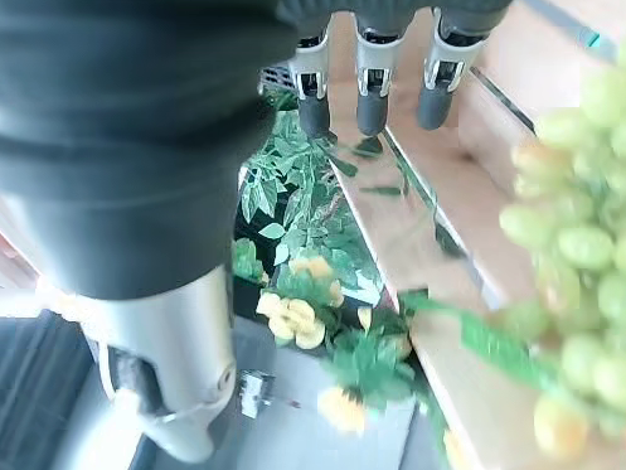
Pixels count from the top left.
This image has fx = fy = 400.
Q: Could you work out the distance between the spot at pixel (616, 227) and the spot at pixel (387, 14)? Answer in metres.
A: 0.103 m.
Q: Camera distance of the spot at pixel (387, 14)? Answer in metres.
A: 0.086 m.
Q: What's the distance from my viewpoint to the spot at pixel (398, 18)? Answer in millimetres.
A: 109 mm.
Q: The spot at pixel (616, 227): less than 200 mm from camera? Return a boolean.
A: True
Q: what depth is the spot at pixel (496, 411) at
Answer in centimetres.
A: 15.3 cm.
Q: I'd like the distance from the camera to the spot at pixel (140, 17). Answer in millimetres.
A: 43 mm.
